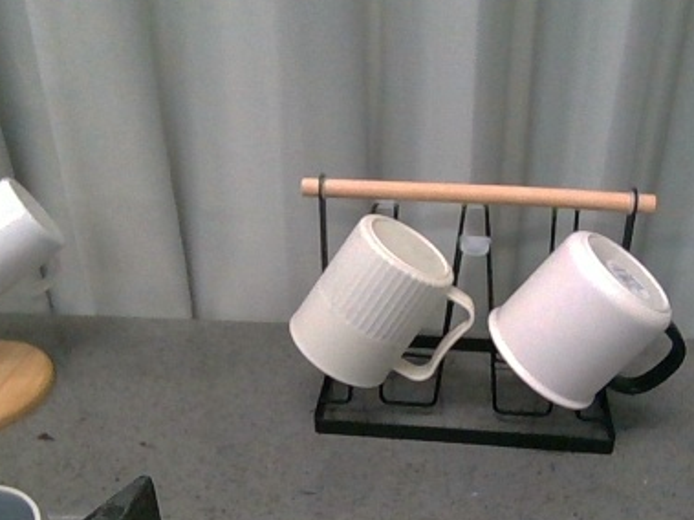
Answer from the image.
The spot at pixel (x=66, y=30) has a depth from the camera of 23.3 inches.
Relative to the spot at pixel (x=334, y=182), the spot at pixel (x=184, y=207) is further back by 5.7 inches.
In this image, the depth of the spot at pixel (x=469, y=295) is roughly 21.2 inches.
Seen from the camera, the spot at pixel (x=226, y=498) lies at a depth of 19.1 inches.
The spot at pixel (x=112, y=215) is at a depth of 26.4 inches.
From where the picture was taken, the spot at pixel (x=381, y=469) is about 20.0 inches away.
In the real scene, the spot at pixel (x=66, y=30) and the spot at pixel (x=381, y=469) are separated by 16.3 inches, point to point.
